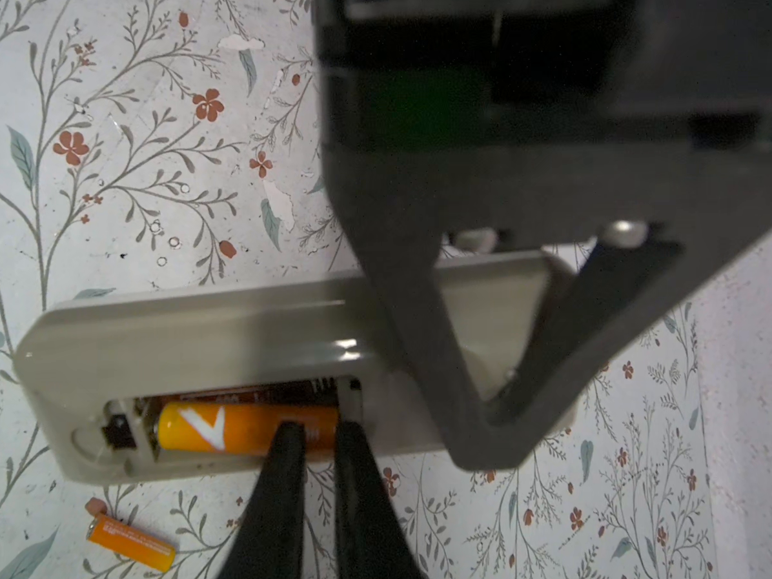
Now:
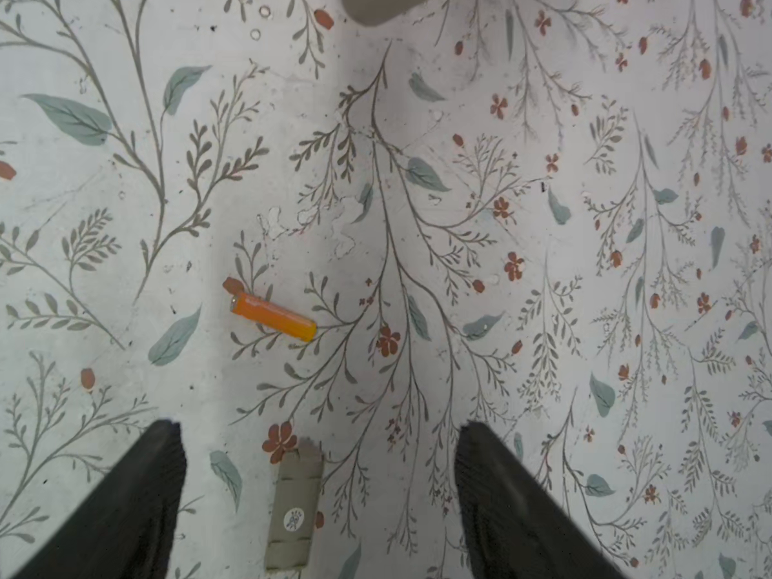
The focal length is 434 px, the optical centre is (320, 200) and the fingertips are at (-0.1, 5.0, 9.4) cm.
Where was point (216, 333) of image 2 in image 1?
[67, 560]
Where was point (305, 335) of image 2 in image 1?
[162, 564]
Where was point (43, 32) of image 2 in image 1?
out of view
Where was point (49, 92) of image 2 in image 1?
out of view
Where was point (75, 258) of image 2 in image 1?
out of view
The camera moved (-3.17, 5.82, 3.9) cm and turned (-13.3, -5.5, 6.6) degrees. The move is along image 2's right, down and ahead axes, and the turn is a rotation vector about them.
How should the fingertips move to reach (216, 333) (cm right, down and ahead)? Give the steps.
In image 1: (67, 560)
Lens distortion: small, but non-square pixels can throw off triangulation
Depth ≈ 20.4 cm
Right of the camera ≈ -4.9 cm
Down from the camera ≈ 5.9 cm
From the fingertips = (right, down, depth) - fingertips = (-4.9, 5.9, 20.4) - (-0.1, 5.0, 9.4) = (-4.8, 0.9, 11.0) cm
Between the fingers? no
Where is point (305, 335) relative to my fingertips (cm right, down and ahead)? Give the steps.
In image 1: (162, 564)
Lens distortion: small, but non-square pixels can throw off triangulation
Depth ≈ 21.1 cm
Right of the camera ≈ -0.7 cm
Down from the camera ≈ 6.2 cm
From the fingertips = (right, down, depth) - fingertips = (-0.7, 6.2, 21.1) - (-0.1, 5.0, 9.4) = (-0.6, 1.2, 11.7) cm
Between the fingers? no
